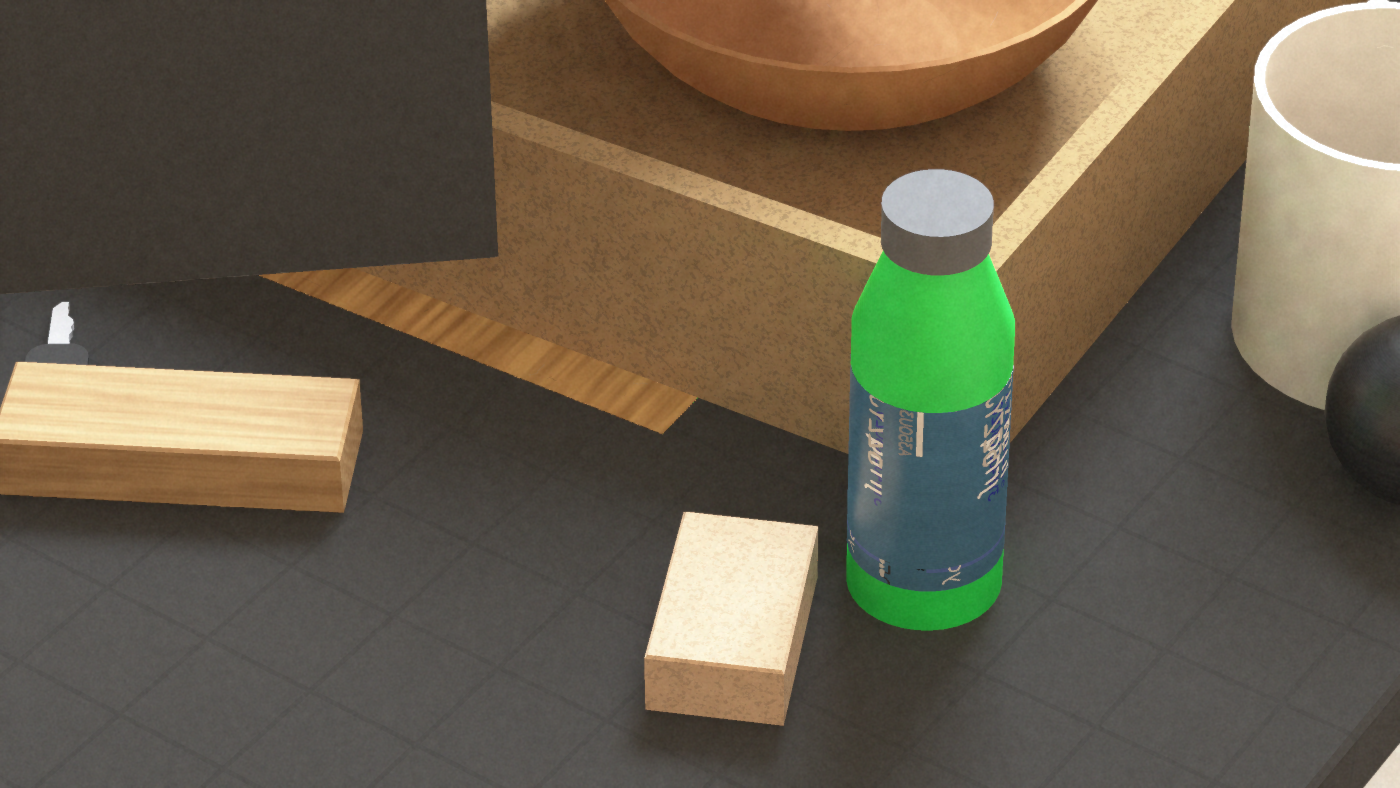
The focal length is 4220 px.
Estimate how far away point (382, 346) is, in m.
1.297
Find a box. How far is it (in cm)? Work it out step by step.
Location: (732, 618)
Edge pixels: (660, 601), (803, 634)
Span in pixels = √((803 - 660)² + (634 - 601)²) = 147 px
Actual span ≈ 4.1 cm
Distance = focal length × actual span / span in pixels = 4220 × 4.1 / 147 = 117.7 cm
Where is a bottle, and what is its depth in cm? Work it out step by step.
Location: (930, 410)
Edge pixels: (850, 397), (1011, 402)
Span in pixels = √((1011 - 850)² + (402 - 397)²) = 161 px
Actual span ≈ 4.4 cm
Distance = focal length × actual span / span in pixels = 4220 × 4.4 / 161 = 115.3 cm
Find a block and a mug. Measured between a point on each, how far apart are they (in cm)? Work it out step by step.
Block: at (179, 436), depth ≈ 123.1 cm
Mug: at (1320, 196), depth ≈ 122.5 cm
Offset in the image plane ≈ 34.0 cm
Depth offset = 123.1 - 122.5 = 0.6 cm
Straight-line distance = √(offset in the image plane² + depth offset²) = √(34.0² + 0.6²) = 34.0 cm
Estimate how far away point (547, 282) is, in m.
1.283
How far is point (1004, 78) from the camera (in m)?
1.335
